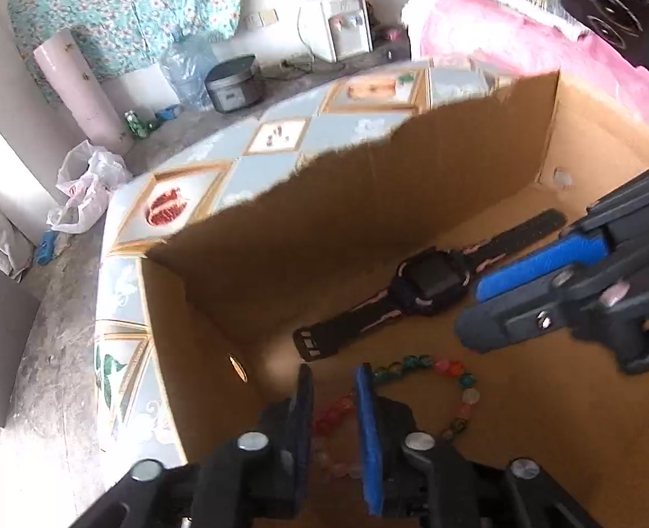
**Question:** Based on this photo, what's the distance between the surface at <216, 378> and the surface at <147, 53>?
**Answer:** roughly 186.6 centimetres

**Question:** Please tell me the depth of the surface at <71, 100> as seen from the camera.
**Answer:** roughly 116.5 centimetres

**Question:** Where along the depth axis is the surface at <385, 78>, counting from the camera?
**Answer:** roughly 42.2 centimetres

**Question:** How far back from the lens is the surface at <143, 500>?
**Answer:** roughly 5.2 centimetres

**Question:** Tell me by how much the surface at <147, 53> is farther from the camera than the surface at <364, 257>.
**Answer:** roughly 111.8 centimetres

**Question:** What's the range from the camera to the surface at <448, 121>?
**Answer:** roughly 18.5 centimetres

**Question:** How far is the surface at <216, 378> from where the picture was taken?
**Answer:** roughly 15.5 centimetres

